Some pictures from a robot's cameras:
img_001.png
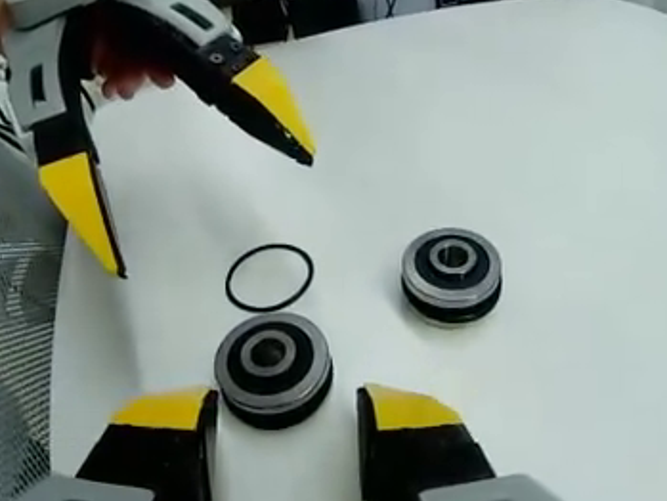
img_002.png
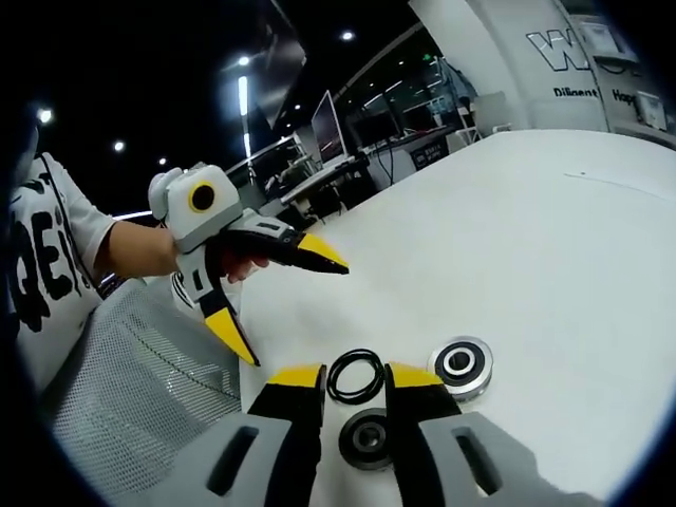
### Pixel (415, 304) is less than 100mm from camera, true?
no

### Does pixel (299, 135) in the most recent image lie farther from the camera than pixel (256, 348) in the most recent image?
yes

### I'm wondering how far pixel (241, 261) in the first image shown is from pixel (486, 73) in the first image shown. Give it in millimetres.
I'd say 310mm.

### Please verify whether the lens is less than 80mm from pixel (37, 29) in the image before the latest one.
no

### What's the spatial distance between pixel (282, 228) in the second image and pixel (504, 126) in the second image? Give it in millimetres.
Roughly 2188mm.

